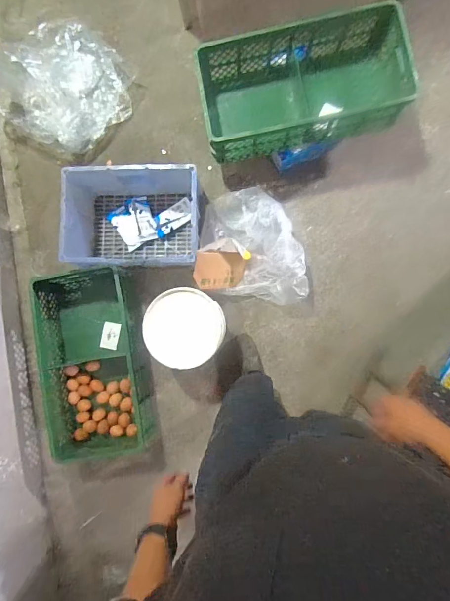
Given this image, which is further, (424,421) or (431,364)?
(431,364)

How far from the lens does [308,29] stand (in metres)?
1.130

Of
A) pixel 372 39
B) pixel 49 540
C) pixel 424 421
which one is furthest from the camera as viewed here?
pixel 49 540

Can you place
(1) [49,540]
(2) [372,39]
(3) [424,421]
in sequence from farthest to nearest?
(1) [49,540]
(2) [372,39]
(3) [424,421]

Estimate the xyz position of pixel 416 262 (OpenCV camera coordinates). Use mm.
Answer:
(681, -136, 1347)

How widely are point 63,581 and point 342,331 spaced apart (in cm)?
130.1

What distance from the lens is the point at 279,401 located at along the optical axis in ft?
4.273

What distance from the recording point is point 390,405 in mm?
644

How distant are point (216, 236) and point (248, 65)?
560mm

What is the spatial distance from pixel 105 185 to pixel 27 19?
91.5cm

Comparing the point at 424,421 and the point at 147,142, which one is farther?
the point at 147,142

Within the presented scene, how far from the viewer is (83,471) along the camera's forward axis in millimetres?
1285

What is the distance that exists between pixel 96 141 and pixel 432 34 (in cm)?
125.1

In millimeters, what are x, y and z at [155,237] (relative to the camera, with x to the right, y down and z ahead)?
(-255, -229, 1318)

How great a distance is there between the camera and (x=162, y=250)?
1319 millimetres

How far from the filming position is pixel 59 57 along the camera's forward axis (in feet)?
4.200

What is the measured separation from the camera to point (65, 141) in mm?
1271

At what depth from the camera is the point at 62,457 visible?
1.252 m

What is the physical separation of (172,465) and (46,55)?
59.65 inches

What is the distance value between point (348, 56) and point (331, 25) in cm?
10.9

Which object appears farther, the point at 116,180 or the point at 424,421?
the point at 116,180

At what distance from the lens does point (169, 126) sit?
143.3cm

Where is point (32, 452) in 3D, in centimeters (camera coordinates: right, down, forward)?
(-68.5, 53.9, 129.2)
